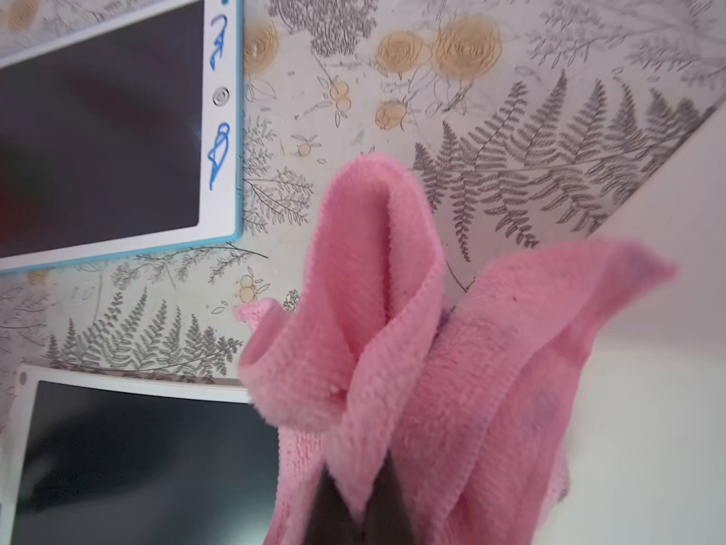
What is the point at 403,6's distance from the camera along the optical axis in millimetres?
225

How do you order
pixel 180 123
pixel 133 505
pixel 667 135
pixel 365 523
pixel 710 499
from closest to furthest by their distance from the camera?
1. pixel 365 523
2. pixel 710 499
3. pixel 667 135
4. pixel 133 505
5. pixel 180 123

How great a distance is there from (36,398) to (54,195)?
5.60 inches

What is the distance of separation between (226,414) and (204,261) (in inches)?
3.68

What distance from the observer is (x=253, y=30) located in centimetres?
25.0

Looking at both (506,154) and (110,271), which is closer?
(506,154)

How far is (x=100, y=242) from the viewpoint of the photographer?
0.249 m

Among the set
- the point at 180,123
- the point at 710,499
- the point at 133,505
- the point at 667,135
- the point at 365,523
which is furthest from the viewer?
the point at 180,123

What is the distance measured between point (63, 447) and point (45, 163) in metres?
0.205

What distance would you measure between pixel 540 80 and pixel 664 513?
208 mm

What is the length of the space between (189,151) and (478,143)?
0.196 m

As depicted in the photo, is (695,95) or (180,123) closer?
(695,95)

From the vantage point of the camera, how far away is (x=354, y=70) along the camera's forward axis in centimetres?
22.6

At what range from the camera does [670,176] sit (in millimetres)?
175

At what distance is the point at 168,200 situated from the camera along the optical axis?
0.787 ft

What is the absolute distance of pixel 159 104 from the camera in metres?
0.254

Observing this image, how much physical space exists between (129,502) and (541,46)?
36.0cm

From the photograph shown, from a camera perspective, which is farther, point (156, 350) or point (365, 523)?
point (156, 350)

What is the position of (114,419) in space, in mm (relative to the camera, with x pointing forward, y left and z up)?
(225, 164, -91)

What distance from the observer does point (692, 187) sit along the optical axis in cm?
17.2

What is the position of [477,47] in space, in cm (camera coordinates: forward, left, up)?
(20.9, -7.0, 12.8)

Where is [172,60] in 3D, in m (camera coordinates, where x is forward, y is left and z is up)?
(0.258, 0.146, 0.151)

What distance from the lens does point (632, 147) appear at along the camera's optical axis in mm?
181
